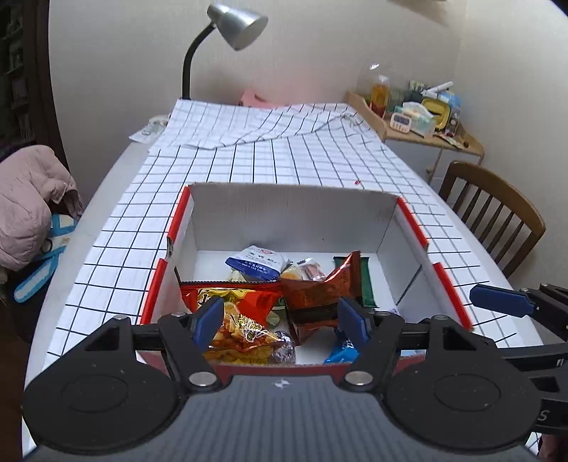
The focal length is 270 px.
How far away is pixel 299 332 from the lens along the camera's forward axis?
0.836 ft

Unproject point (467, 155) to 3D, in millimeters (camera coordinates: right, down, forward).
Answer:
(784, -342, 883)

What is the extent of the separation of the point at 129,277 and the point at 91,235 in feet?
0.44

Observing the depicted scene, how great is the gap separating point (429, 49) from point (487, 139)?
487mm

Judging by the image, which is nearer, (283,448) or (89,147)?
(283,448)

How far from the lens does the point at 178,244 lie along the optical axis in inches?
9.74

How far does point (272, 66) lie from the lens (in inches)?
33.90

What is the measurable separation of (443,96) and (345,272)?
3.749 ft

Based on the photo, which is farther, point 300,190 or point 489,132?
point 489,132

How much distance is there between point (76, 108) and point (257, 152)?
0.85 m

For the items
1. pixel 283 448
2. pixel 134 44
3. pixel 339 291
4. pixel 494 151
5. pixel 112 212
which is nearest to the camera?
pixel 283 448

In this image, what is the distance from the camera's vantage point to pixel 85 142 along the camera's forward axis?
2.798 ft

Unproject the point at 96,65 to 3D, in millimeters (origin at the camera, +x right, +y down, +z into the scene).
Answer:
(-706, -651, 665)

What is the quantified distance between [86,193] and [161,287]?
1.18m

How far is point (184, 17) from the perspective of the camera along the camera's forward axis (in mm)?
651

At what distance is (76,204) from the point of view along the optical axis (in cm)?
81.2

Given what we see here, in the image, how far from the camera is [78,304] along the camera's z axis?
26.7 cm

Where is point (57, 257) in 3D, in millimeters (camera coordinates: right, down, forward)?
(-739, 70, 645)

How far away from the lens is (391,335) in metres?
0.08

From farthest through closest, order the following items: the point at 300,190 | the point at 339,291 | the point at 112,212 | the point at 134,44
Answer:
the point at 134,44 → the point at 112,212 → the point at 300,190 → the point at 339,291

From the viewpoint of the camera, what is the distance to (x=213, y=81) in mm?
861

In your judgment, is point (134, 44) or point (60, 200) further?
point (60, 200)

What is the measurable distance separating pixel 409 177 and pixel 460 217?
45.8 cm
